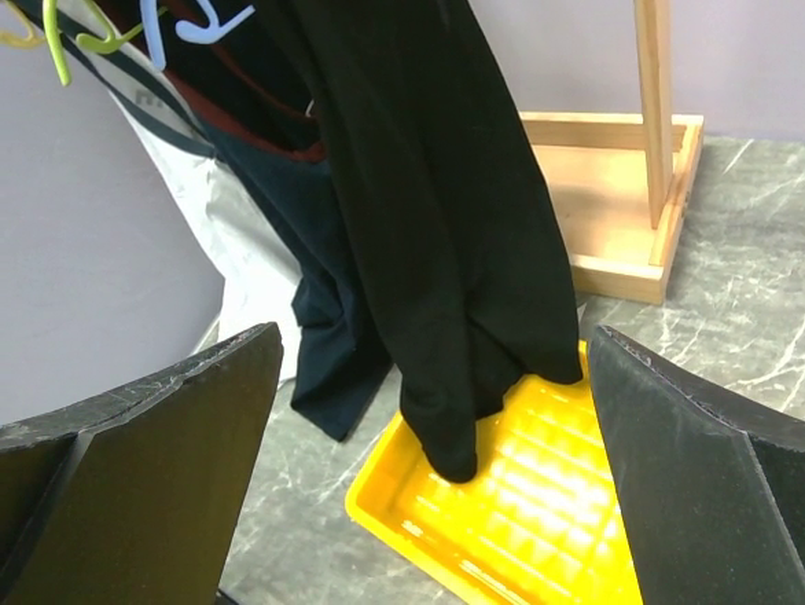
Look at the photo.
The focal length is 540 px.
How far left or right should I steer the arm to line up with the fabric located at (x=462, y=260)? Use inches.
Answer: 0.6 inches to the right
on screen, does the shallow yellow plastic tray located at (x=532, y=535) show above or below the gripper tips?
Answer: below
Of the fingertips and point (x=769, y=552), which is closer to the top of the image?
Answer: the fingertips
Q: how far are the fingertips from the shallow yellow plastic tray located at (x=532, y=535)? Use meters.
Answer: 0.418 meters
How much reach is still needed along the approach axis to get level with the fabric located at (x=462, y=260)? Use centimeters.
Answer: 28.0 centimeters
